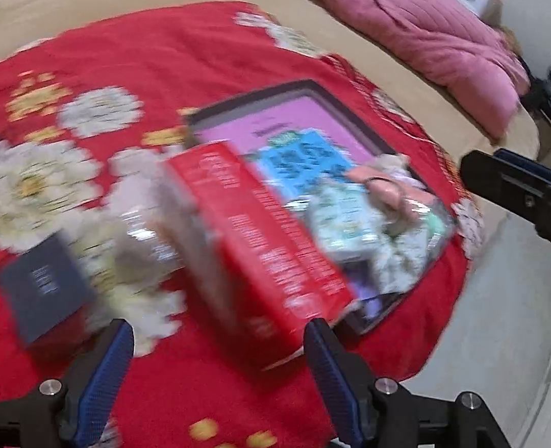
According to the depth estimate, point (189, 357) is two hundred forty-five millimetres from the camera.
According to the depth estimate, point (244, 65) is four hundred seventy millimetres from the camera.
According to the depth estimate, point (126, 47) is four hundred thirty-seven millimetres from the camera.
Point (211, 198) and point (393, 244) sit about one hundred seventy-six millimetres from each other.
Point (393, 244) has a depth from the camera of two hundred eighty-nine millimetres.
